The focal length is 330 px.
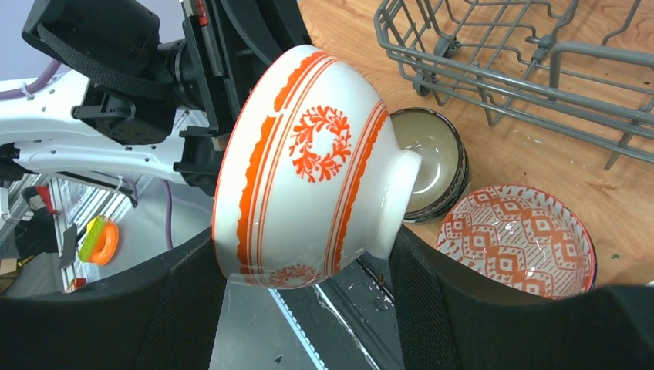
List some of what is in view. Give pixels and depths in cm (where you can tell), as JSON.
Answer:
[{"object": "red-white diamond-patterned bowl", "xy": [517, 240], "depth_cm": 30.2}, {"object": "dark-rimmed beige bowl", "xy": [427, 162]}, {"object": "rack", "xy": [493, 69]}]

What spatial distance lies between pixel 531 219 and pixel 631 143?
139mm

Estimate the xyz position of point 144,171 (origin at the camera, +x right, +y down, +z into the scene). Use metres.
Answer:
(-0.235, -0.015, 0.432)

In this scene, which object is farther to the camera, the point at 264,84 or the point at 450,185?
the point at 450,185

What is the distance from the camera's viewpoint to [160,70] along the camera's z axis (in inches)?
9.59

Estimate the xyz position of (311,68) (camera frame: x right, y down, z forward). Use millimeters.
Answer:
(-4, -41, 119)

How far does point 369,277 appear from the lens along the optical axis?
16.40 inches

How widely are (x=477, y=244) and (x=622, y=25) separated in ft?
0.94

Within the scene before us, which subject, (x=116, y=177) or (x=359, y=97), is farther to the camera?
(x=116, y=177)

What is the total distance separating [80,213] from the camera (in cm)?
85.7

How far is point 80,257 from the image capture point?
732 mm

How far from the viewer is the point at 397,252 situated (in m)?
0.12

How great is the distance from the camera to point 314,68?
119 millimetres

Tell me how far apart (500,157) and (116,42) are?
38.1 centimetres

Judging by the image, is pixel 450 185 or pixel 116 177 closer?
pixel 450 185

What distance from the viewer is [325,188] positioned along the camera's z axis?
11.1cm

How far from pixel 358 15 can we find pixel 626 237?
475 millimetres

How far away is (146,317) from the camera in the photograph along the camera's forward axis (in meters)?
0.07
